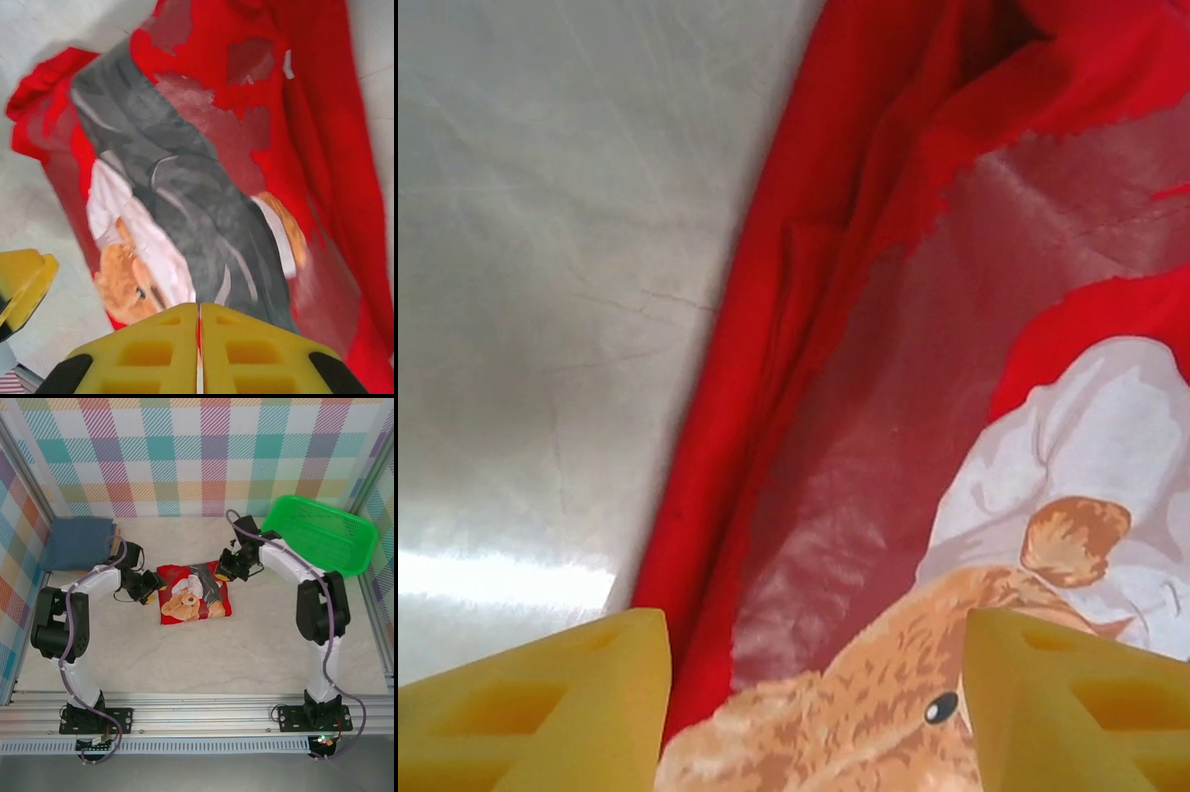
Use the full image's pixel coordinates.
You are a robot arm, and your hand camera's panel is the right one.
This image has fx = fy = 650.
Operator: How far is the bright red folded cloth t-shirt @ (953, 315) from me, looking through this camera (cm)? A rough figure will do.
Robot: The camera is 12cm from the bright red folded cloth t-shirt @ (953, 315).
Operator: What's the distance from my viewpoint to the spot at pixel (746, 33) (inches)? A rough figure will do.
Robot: Looks like 4in.
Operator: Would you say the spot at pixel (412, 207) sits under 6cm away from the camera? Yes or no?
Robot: No
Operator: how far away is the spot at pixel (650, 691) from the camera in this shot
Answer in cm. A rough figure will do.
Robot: Maybe 9cm.
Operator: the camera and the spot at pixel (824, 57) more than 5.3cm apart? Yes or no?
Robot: Yes
